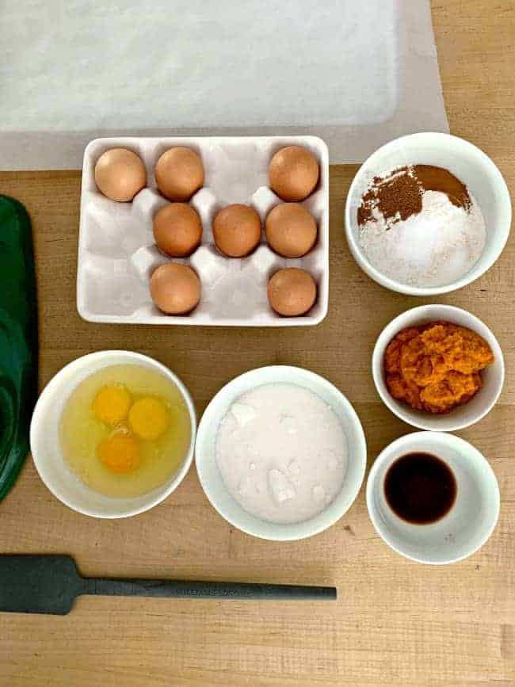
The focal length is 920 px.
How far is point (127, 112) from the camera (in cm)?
84.5
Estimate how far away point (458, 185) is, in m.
0.78
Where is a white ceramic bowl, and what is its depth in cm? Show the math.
Position in the image: (215, 476)
Edge pixels: (196, 438), (364, 468)
Apparent size = sqrt((364 - 196)^2 + (468 - 438)^2) = 171 px
True size: about 13.8 cm
Distance from the camera = focal length * true size / apparent size = 920 * 13.8 / 171 = 74.2 cm
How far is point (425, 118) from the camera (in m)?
0.82
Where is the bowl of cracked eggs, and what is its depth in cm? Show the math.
Position in the image: (112, 433)
Edge pixels: (62, 501), (163, 365)
Apparent size = sqrt((163 - 62)^2 + (501 - 365)^2) = 169 px
True size: about 14.2 cm
Distance from the camera = focal length * true size / apparent size = 920 * 14.2 / 169 = 77.3 cm
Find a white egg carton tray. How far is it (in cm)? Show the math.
Position in the image: (219, 276)
Edge pixels: (79, 254), (326, 216)
Apparent size = sqrt((326 - 79)^2 + (254 - 216)^2) = 250 px
True size: about 21.1 cm
Distance from the camera = focal length * true size / apparent size = 920 * 21.1 / 250 = 77.6 cm
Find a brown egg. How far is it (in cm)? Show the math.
Position in the image: (293, 173)
Edge pixels: (290, 200), (296, 146)
Apparent size = sqrt((296 - 290)^2 + (200 - 146)^2) = 54 px
True size: about 4.5 cm
Distance from the camera = focal length * true size / apparent size = 920 * 4.5 / 54 = 76.7 cm
